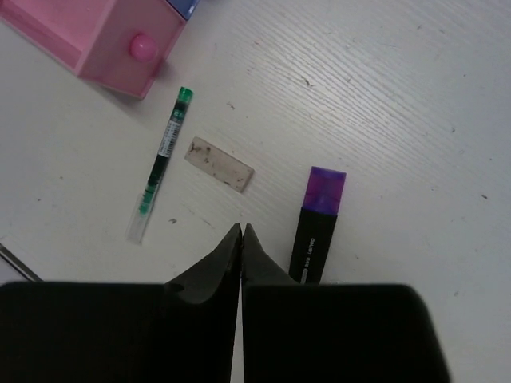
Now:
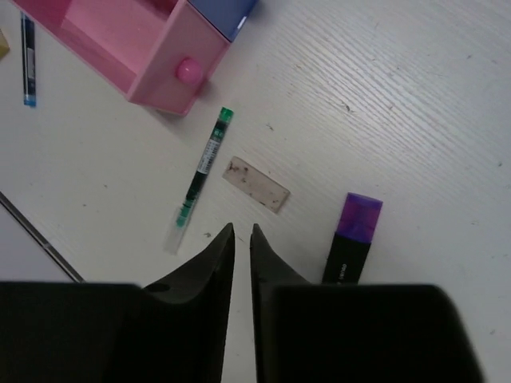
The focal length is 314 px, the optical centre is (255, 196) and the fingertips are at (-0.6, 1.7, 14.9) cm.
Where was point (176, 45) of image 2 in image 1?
[127, 18]
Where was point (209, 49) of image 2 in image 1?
[164, 27]
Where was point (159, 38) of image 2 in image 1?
[107, 6]
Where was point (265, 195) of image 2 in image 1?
[229, 174]
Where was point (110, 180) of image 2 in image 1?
[65, 171]
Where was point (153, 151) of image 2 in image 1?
[111, 136]
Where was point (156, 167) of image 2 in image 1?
[115, 153]
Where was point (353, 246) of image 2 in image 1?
[320, 220]
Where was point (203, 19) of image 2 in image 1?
out of view
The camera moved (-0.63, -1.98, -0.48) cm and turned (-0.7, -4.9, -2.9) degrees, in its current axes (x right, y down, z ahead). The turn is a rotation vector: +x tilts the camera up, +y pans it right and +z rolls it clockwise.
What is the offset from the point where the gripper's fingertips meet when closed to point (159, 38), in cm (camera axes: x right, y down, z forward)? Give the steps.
In image 1: (107, 6)
Lens distortion: small
Without the rotation = (107, 6) rotated by (0.7, 4.9, 2.9) degrees = (147, 1)
Parallax in y = 1 - 38 = -37 px
Pixels from centre = 1 - 196 = -195 px
Depth = (focal length * move down - pixels from centre * move ahead) / parallax = (314 * (-1.98) - (-195) * (-0.48)) / (-37) = (-621.72 - 93.6) / (-37) = -715.32 / (-37) = 19.3 cm
Right of the camera ≈ -6.0 cm
Down from the camera ≈ -9.8 cm
From the fingertips = (right, down, depth) - fingertips = (-6.0, -9.8, 19.3) - (-0.6, 1.7, 14.9) = (-5.4, -11.5, 4.4) cm
Between the fingers? no
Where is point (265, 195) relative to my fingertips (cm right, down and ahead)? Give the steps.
In image 1: (229, 174)
Lens distortion: small
Without the rotation = (229, 174) rotated by (0.7, 4.9, 2.9) degrees = (257, 170)
Parallax in y = 170 - 195 = -25 px
Pixels from centre = 170 - 196 = -26 px
Depth = (focal length * move down - pixels from centre * move ahead) / parallax = (314 * (-1.98) - (-26) * (-0.48)) / (-25) = (-621.72 - 12.48) / (-25) = -634.2 / (-25) = 25.4 cm
Right of the camera = (x - centre x) * depth / focal length = (265 - 255) * 25.4 / 314 = 0.8 cm
Down from the camera = (y - centre y) * depth / focal length = (195 - 196) * 25.4 / 314 = -0.1 cm
From the fingertips = (right, down, depth) - fingertips = (0.8, -0.1, 25.4) - (-0.6, 1.7, 14.9) = (1.4, -1.8, 10.5) cm
Between the fingers? no
